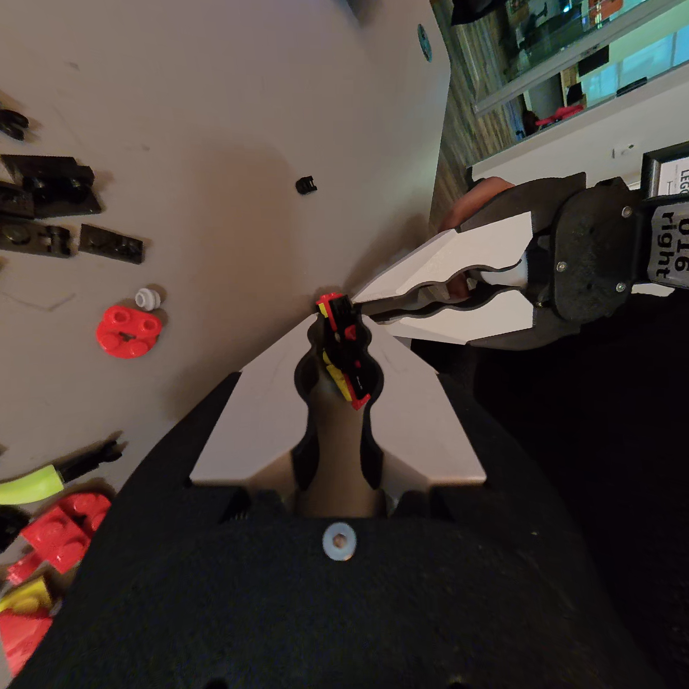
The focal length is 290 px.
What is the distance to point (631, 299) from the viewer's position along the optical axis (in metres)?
0.254

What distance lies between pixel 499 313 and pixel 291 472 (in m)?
0.146

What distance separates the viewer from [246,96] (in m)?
0.142

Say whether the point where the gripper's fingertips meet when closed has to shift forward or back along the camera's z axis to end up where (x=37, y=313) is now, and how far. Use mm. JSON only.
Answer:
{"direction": "back", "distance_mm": 70}

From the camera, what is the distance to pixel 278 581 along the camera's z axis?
45mm

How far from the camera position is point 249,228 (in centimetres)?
13.7

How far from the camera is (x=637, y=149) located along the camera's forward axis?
2.035m

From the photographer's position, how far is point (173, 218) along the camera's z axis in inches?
4.41

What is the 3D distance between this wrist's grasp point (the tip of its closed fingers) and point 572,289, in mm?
129

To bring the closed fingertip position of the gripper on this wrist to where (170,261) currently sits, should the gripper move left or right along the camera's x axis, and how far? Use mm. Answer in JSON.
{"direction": "left", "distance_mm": 66}

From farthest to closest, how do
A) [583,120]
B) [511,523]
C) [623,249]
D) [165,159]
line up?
1. [583,120]
2. [623,249]
3. [165,159]
4. [511,523]

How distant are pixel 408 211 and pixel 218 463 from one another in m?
0.260

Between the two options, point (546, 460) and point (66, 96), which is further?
point (546, 460)

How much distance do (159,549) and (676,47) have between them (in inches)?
226.88

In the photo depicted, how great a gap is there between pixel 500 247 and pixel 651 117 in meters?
2.981

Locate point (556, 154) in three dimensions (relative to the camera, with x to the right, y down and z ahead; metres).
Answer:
(1.634, -1.468, 2.229)

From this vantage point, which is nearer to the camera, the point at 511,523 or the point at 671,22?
the point at 511,523

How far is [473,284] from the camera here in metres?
0.220

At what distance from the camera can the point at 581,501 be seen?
17.8cm

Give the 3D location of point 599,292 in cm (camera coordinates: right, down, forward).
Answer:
(14.5, -3.0, 16.5)

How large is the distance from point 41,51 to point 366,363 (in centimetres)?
14.0

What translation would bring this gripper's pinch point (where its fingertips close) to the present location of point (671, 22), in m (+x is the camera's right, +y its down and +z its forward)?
(3.252, -3.191, 2.721)

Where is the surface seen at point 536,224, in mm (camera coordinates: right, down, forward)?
(101, -63, 152)

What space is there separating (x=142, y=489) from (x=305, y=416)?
38mm

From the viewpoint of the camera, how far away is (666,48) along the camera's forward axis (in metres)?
3.164

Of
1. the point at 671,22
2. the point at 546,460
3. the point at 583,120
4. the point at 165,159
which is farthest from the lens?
the point at 671,22

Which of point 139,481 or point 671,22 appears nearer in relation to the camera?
point 139,481
